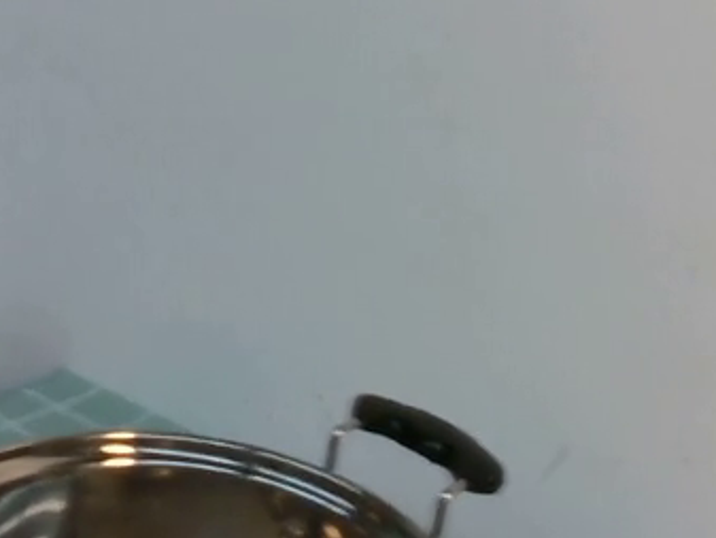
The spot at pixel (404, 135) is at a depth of 681 mm.
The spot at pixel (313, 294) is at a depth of 748 mm.
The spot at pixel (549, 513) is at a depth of 699 mm.
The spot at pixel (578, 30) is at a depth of 610 mm.
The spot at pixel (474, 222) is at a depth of 672 mm.
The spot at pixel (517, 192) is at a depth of 654 mm.
